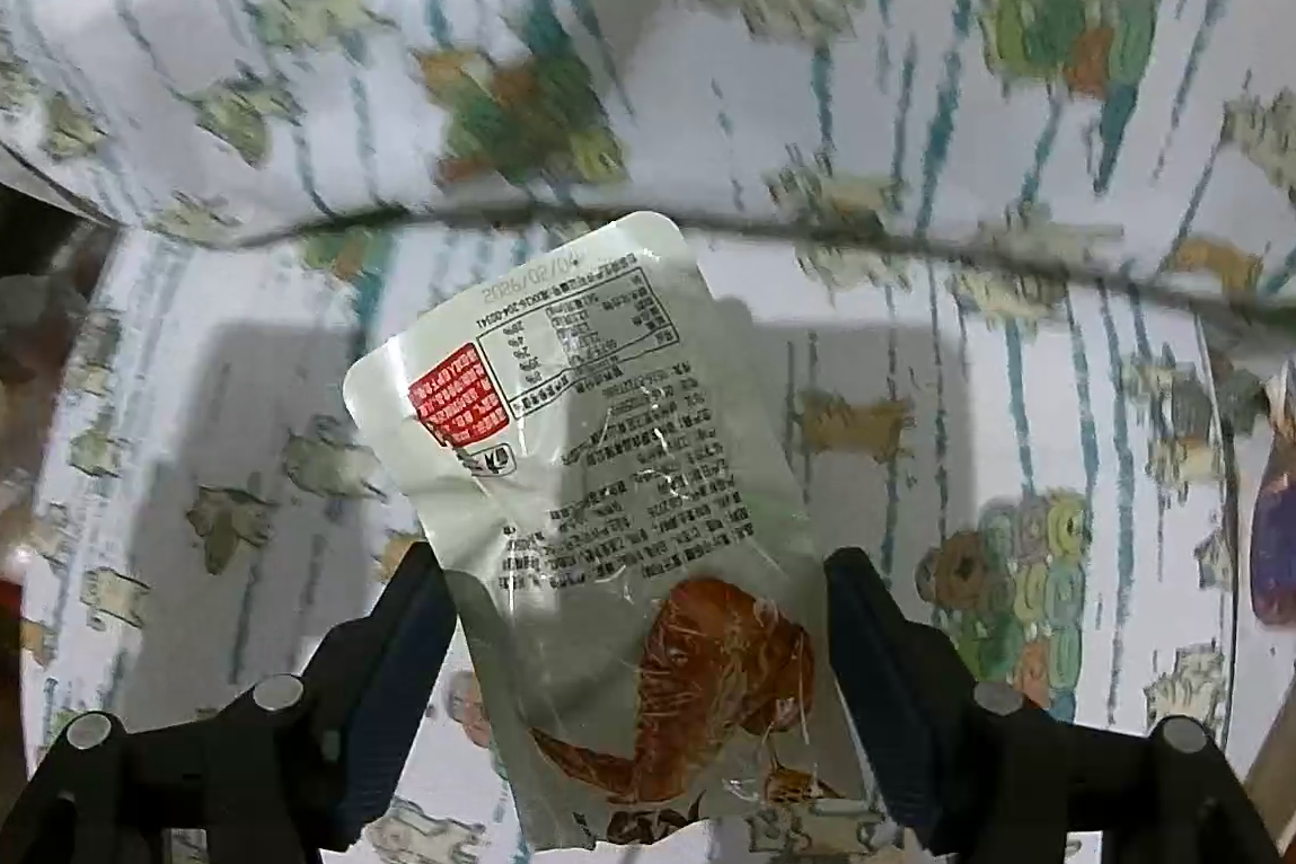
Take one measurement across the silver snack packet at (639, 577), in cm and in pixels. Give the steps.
Actual size ~ 6.2 cm
Opposite edges: (468, 648), (805, 509)
Size in pixels = sqrt((805 - 468)**2 + (648 - 509)**2) = 365 px
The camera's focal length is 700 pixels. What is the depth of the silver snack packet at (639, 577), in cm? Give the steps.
Distance from the camera = focal length * actual size / size in pixels = 700 * 6.2 / 365 = 11.9 cm
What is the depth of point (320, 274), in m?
0.294
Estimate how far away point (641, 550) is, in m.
0.108
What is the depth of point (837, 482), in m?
0.228
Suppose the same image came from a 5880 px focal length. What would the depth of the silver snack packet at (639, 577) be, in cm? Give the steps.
Distance from the camera = focal length * actual size / size in pixels = 5880 * 6.2 / 365 = 99.9 cm
